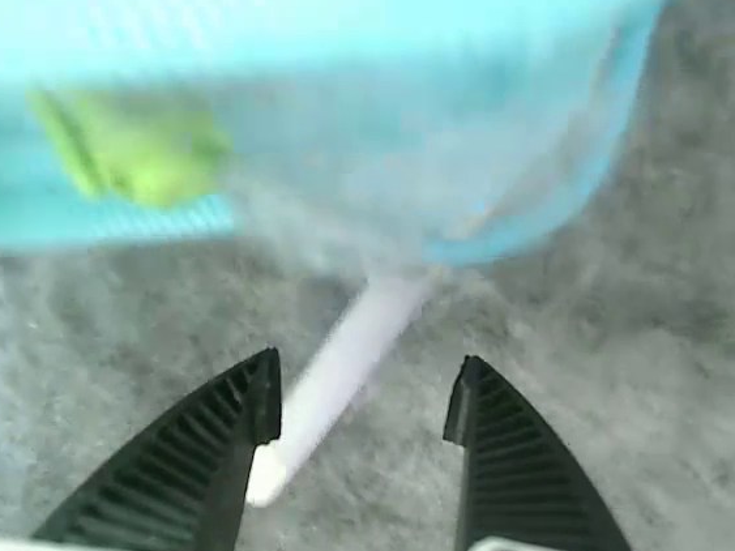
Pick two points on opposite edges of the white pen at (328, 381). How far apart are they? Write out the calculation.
True size ≈ 1.4 cm
Edge pixels: (307, 366), (351, 398)
Size in the image = √((351 - 307)² + (398 - 366)²) = 54 px
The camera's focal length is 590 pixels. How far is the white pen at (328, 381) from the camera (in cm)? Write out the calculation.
Depth = focal length · true size / size in the image = 590 · 1.4 / 54 = 15.3 cm
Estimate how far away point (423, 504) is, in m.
0.151
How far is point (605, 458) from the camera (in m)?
0.141
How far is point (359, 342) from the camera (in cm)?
14.1
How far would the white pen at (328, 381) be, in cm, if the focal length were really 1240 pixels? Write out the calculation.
Depth = focal length · true size / size in the image = 1240 · 1.4 / 54 = 32.1 cm
